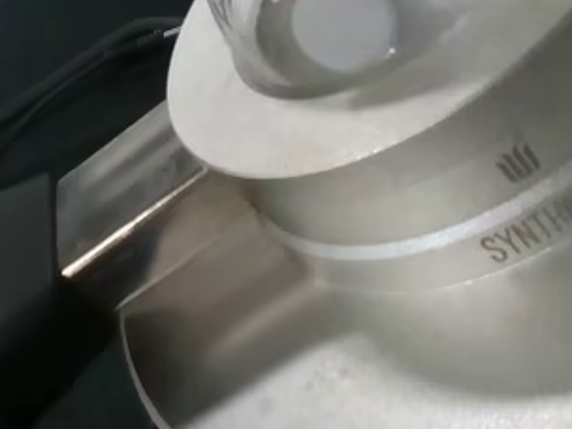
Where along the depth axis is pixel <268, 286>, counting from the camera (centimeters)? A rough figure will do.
17 centimeters
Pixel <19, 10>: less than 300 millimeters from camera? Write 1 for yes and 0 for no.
0
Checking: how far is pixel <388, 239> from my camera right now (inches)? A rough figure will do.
6 inches
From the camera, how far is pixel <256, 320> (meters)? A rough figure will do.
0.17 meters
